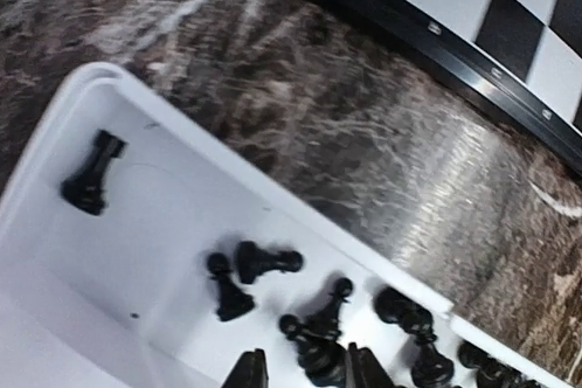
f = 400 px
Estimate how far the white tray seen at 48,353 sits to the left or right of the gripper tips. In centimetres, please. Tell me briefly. Approximately 10.6 cm left.
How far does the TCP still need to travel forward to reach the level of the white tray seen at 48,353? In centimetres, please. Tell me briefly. 2.2 cm forward.
